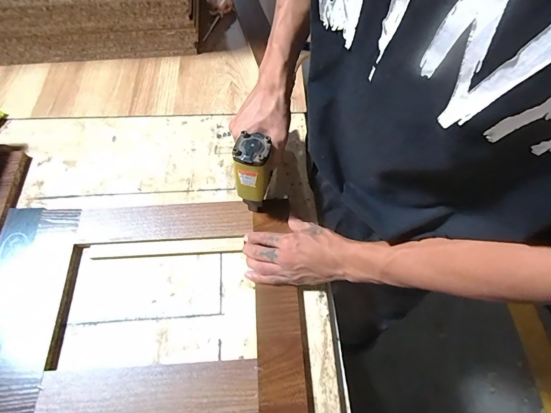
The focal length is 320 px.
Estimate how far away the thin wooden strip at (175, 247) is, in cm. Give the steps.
Edge pixels: (87, 252), (243, 244)
Real size ≈ 23.7 cm
Size in pixels = √((243 − 87)² + (252 − 244)²) = 156 px
Distance = focal length × real size ÷ size in pixels = 320 × 23.7 ÷ 156 = 48.6 cm
